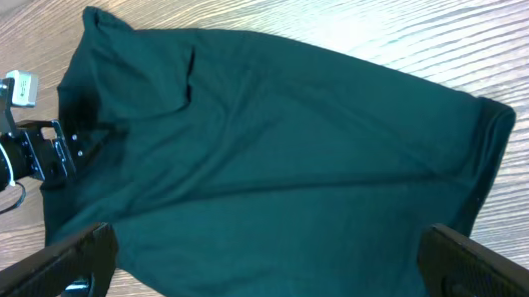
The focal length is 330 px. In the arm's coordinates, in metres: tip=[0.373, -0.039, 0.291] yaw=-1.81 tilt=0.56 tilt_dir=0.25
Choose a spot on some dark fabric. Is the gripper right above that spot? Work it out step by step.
Dark fabric: at (291, 155)
Going straight down, the gripper lands at: (340, 165)
Error right in the image ≈ -0.060 m
Error up in the image ≈ 0.010 m
Image right, in the arm's axes = (cos(yaw), sin(yaw)) = (cos(-1.81), sin(-1.81)) = (-0.237, -0.972)
Image up, in the arm's axes = (-sin(yaw), cos(yaw)) = (0.972, -0.237)
Move = error right × image right + error up × image up = -0.060 × (-0.237, -0.972) + 0.010 × (0.972, -0.237) = (0.024, 0.056) m
Target = tip + move = (0.373, -0.039) + (0.024, 0.056) = (0.397, 0.017) m
Distance to move = √(0.024² + 0.056²) = 0.061 m
Lined up (within 0.02 m)? 0.061 ≥ 0.02, so no
